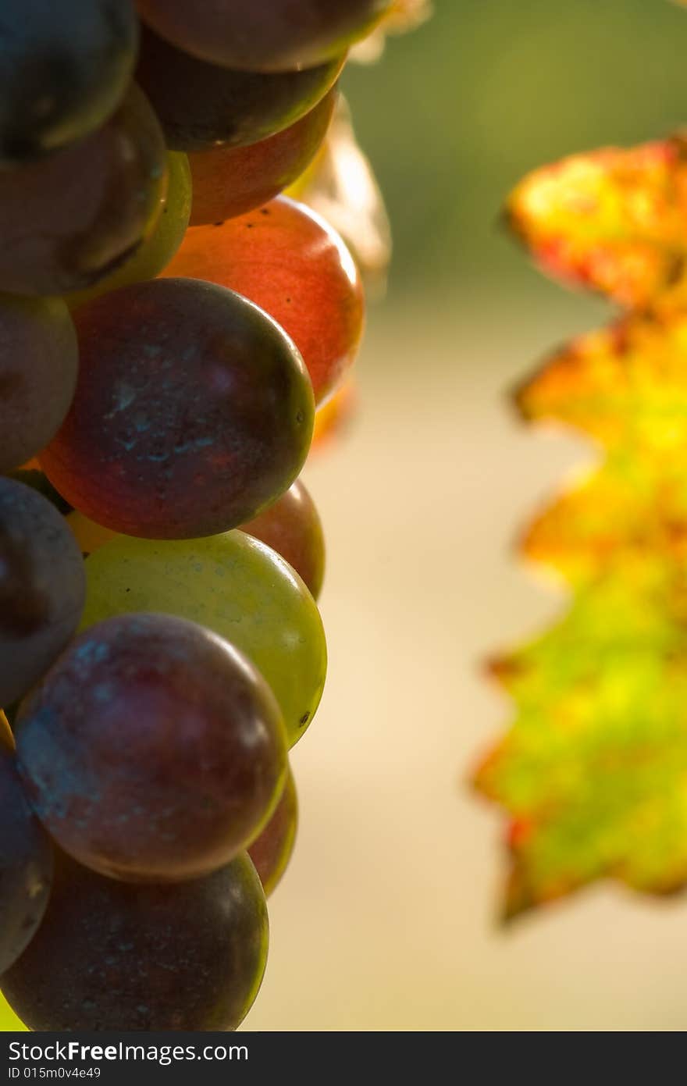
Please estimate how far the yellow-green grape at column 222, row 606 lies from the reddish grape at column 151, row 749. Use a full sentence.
The Euclidean distance from the yellow-green grape at column 222, row 606 to the reddish grape at column 151, row 749 measures 0.7 inches.

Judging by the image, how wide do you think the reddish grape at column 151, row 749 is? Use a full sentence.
The true width of the reddish grape at column 151, row 749 is 0.6 inches.

